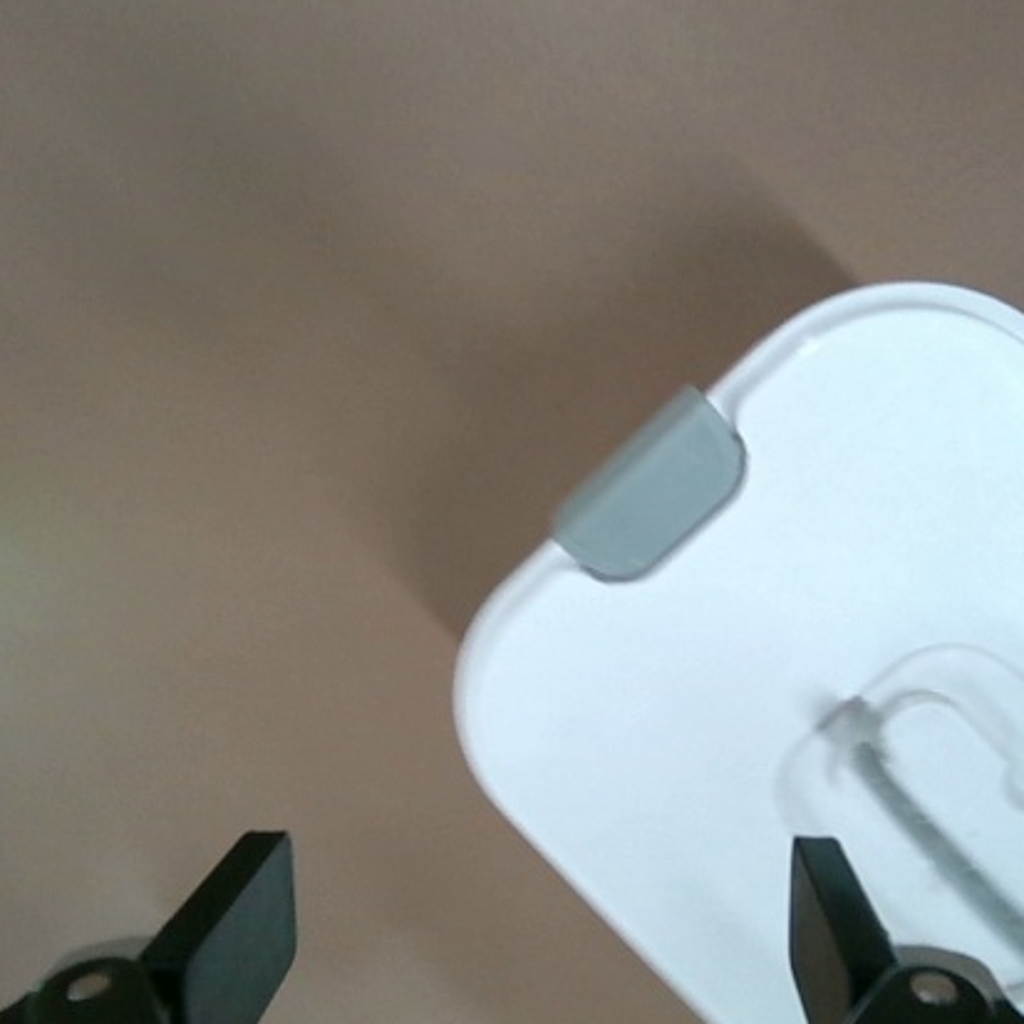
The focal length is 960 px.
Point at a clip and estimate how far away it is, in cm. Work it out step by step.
Position in the image: (650, 482)
Edges: (578, 567), (728, 423)
Size in pixels = √((728 − 578)² + (567 − 423)²) = 208 px
True size ≈ 6.6 cm
Distance = focal length × true size / size in pixels = 960 × 6.6 / 208 = 30.5 cm
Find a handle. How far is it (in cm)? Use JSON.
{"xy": [988, 799], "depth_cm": 31.9}
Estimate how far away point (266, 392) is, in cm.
48.0
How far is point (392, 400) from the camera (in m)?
0.471
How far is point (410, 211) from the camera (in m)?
0.448
